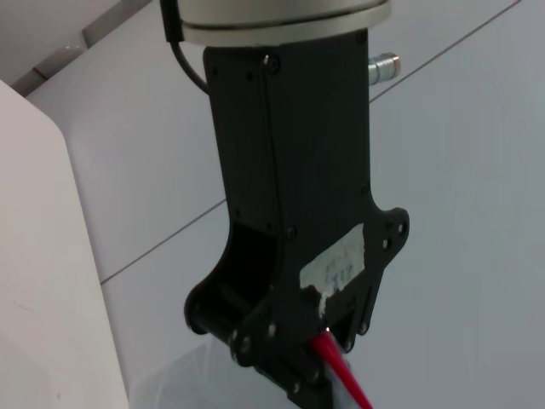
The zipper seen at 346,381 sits 15.8cm from the camera.
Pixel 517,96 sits 48.4cm from the camera.
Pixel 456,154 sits 48.5cm from the camera.
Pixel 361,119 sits 13.8cm from the camera.
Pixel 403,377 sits 41.0cm from the camera.
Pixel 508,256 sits 41.9cm from the camera.
